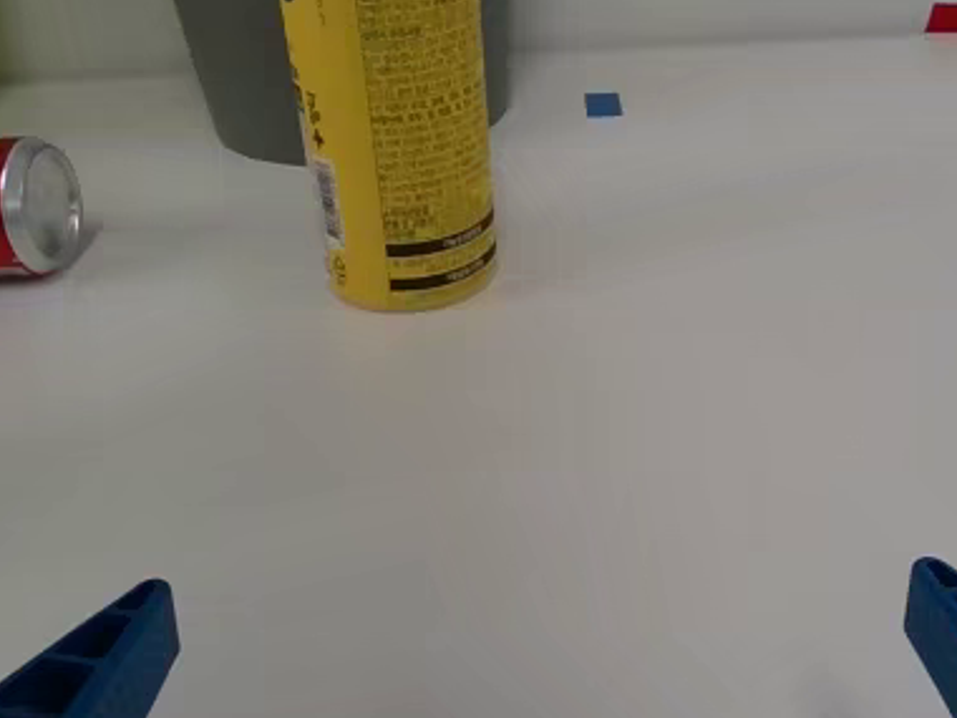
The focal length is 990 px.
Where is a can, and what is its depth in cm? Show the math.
Location: (3, 205)
Edge pixels: (12, 139), (12, 275)
Size in the image = 275 - 139 = 136 px
True size ≈ 5.0 cm
Depth = focal length * true size / size in the image = 990 * 5.0 / 136 = 36.4 cm
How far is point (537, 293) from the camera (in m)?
0.36
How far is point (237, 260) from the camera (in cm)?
38.8
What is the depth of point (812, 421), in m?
0.29
